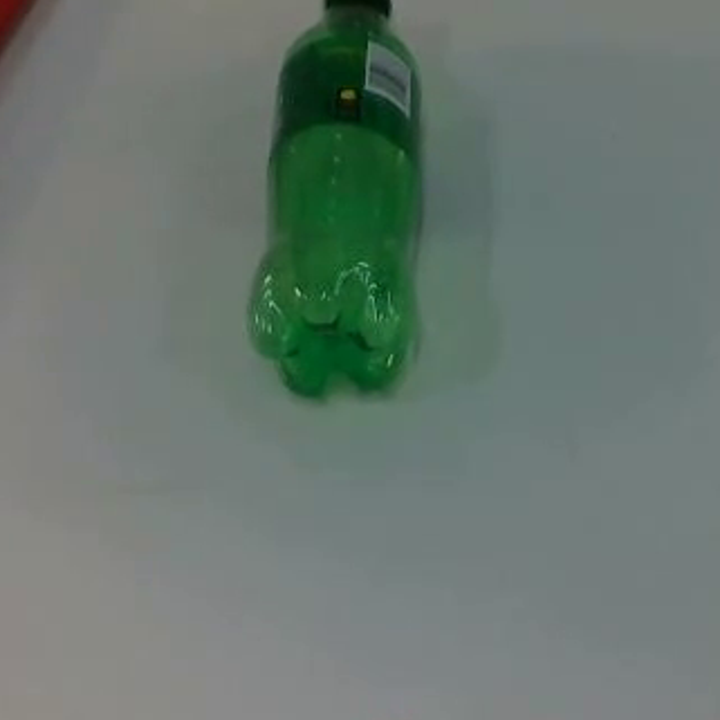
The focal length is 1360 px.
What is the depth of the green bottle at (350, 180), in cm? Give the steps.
Real span ~ 5.9 cm
Opposite edges: (270, 177), (421, 183)
Span in the image = sqrt((421 - 270)**2 + (183 - 177)**2) = 151 px
Distance from the camera = focal length * real span / span in the image = 1360 * 5.9 / 151 = 53.1 cm
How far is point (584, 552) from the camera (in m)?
0.47
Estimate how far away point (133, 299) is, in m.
0.56
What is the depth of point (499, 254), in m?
0.57
